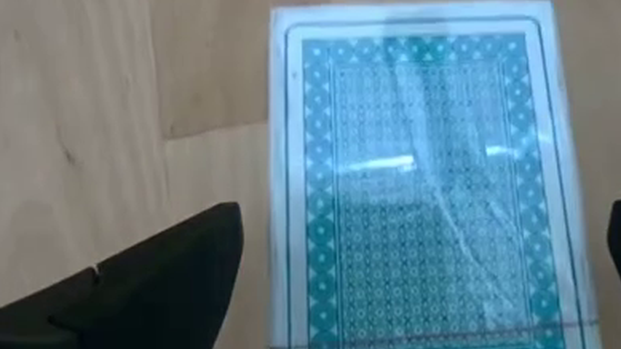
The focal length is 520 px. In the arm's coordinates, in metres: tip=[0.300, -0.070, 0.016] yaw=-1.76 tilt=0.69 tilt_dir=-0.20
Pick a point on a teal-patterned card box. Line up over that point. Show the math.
Teal-patterned card box: at (420, 195)
Where the gripper would land: (418, 230)
Gap right in the image ≈ 0.000 m
Gap up in the image ≈ 0.008 m
Image right, in the arm's axes = (cos(yaw), sin(yaw)) = (cos(-1.76), sin(-1.76)) = (-0.188, -0.982)
Image up, in the arm's axes = (-sin(yaw), cos(yaw)) = (0.982, -0.188)
Move = gap right * image right + gap up * image up = 0.000 * (-0.188, -0.982) + 0.008 * (0.982, -0.188) = (0.008, -0.002) m
Goal = tip + move = (0.300, -0.070) + (0.008, -0.002) = (0.308, -0.072) m
Distance to move = sqrt(0.008^2 + (-0.002)^2) = 0.008 m
Lined up before the move (within 0.02 m)? 0.008 < 0.02, so yes
